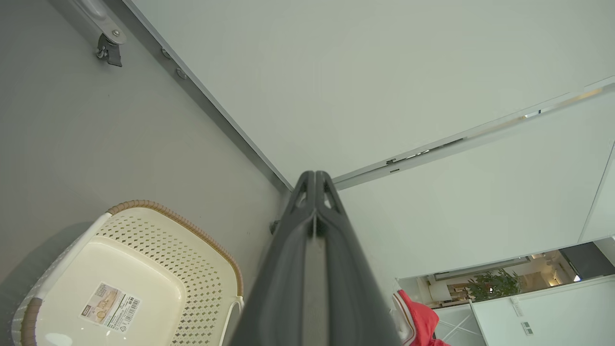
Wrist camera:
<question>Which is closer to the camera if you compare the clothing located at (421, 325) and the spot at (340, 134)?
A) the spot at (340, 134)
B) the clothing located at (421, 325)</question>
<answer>B</answer>
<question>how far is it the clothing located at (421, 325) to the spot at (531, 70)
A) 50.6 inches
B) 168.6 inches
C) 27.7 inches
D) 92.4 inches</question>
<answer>C</answer>
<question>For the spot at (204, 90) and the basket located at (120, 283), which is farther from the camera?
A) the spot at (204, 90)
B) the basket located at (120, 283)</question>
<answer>A</answer>
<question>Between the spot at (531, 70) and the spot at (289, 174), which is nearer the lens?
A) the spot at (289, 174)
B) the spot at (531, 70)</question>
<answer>B</answer>
